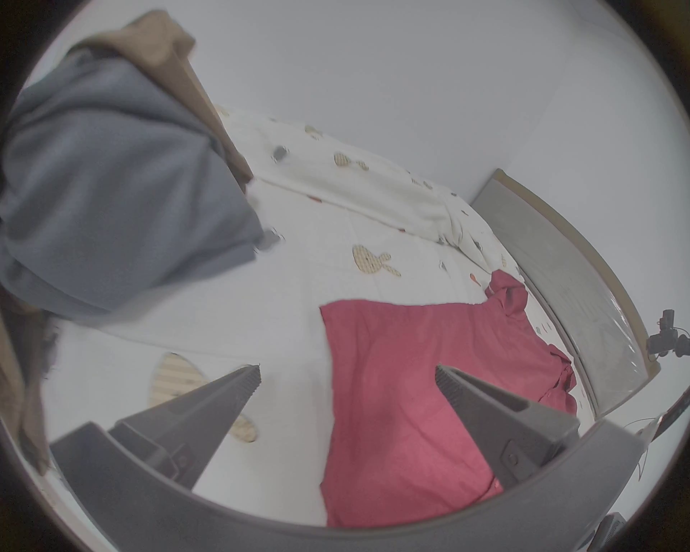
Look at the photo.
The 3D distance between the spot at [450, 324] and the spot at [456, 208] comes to 77.1 centimetres.
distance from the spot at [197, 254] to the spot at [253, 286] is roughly 6.1 centimetres
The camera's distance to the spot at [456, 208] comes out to 77.5 centimetres.
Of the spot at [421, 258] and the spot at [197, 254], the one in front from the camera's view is the spot at [197, 254].
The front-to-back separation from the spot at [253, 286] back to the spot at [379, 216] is 23.2 centimetres.
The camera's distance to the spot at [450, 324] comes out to 23.4 centimetres.
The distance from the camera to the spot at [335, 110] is 59.5 centimetres.
